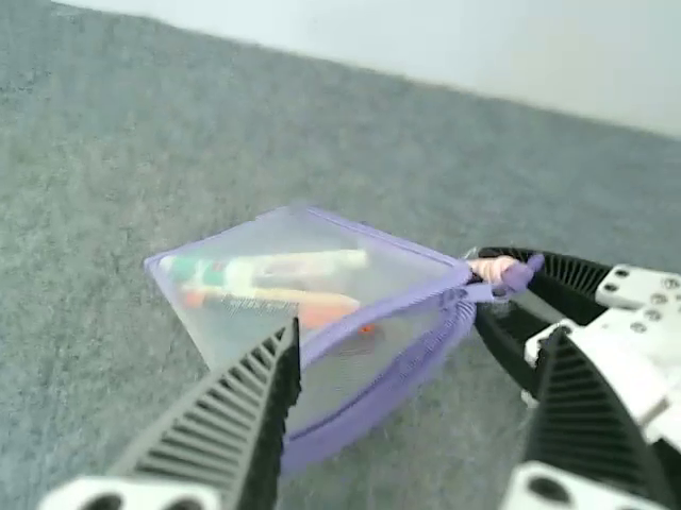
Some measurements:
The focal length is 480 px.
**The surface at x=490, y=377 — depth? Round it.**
Looks like 15 inches.

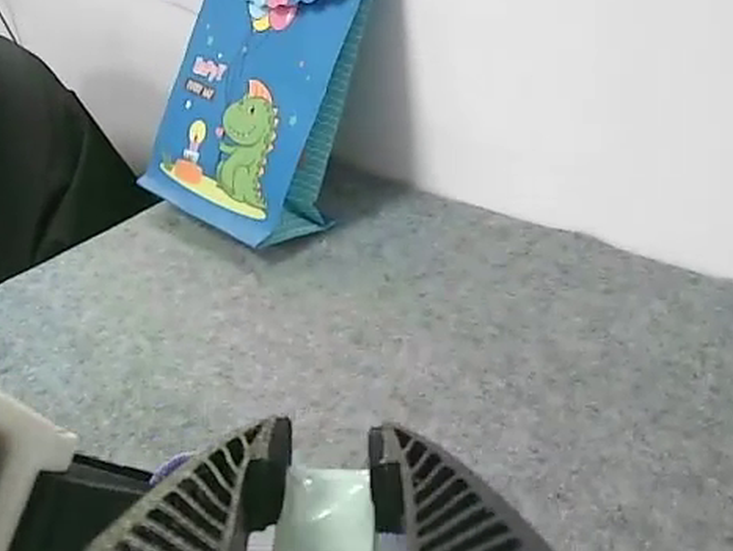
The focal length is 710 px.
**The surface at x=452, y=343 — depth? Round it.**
Looks like 18 inches.

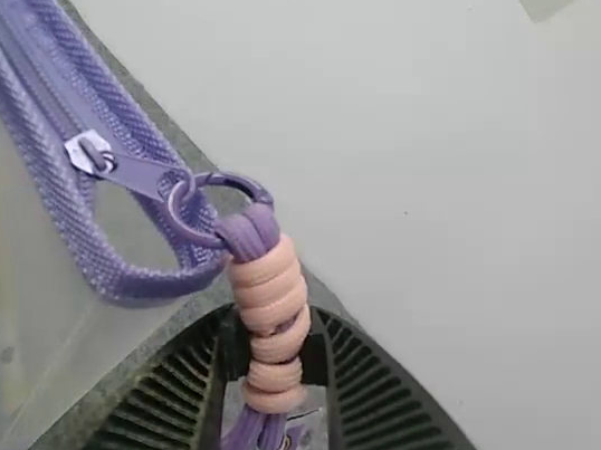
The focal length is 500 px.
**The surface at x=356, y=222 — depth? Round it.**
Looks like 21 inches.

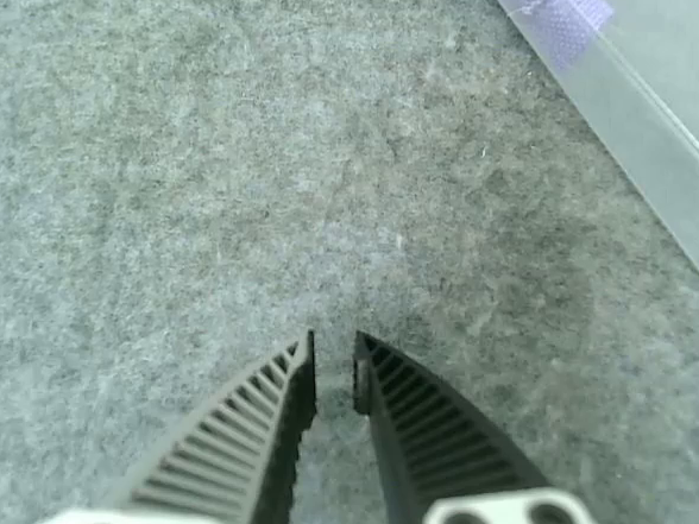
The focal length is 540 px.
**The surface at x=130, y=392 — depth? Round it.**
Looks like 6 inches.

